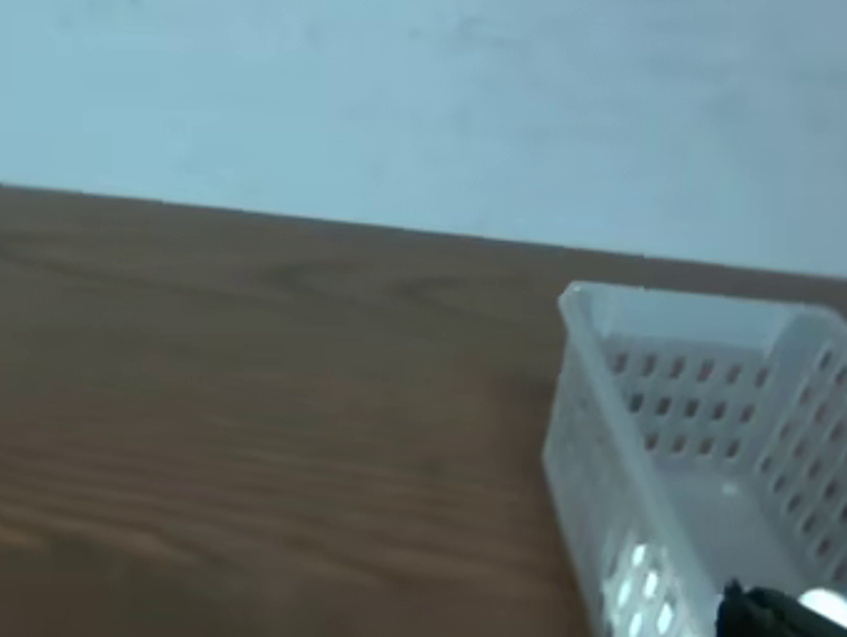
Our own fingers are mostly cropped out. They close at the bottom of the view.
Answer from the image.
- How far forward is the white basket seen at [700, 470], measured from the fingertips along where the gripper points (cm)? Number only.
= 26.1
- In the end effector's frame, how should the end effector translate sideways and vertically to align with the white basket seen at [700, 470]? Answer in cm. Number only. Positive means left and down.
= -18.3, 16.0
